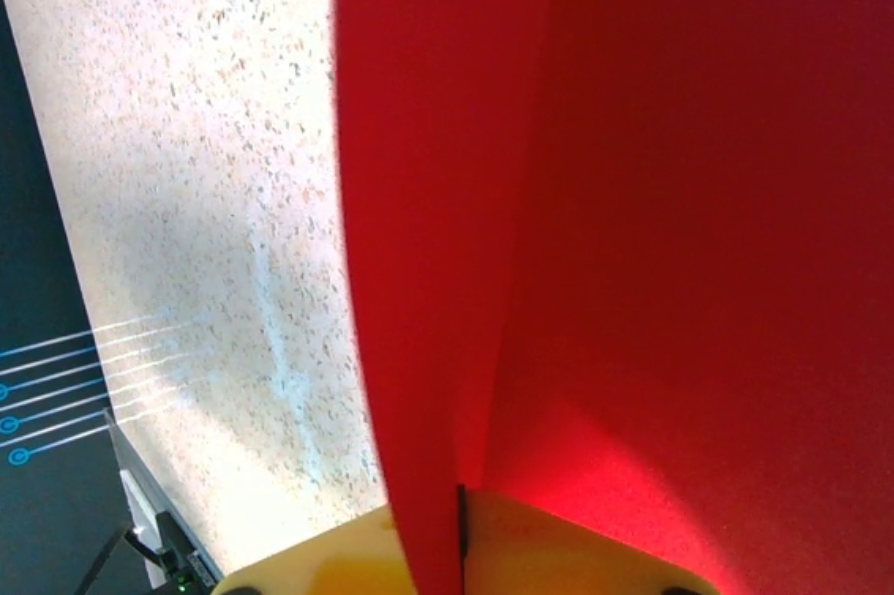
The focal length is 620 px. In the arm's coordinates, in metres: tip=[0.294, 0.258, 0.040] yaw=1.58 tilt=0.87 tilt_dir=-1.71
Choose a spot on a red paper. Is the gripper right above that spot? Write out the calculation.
Red paper: at (646, 139)
Where the gripper would land: (584, 447)
Error right in the image ≈ 0.006 m
Error up in the image ≈ 0.054 m
Image right, in the arm's axes = (cos(yaw), sin(yaw)) = (cos(1.58), sin(1.58)) = (-0.009, 1.000)
Image up, in the arm's axes = (-sin(yaw), cos(yaw)) = (-1.000, -0.009)
Move = error right * image right + error up * image up = 0.006 * (-0.009, 1.000) + 0.054 * (-1.000, -0.009) = (-0.054, 0.006) m
New position = tip + move = (0.294, 0.258) + (-0.054, 0.006) = (0.240, 0.264) m
Length of the move = sqrt((-0.054)^2 + 0.006^2) = 0.054 m
Lined up (within 0.02 m)? 0.054 >= 0.02, so no
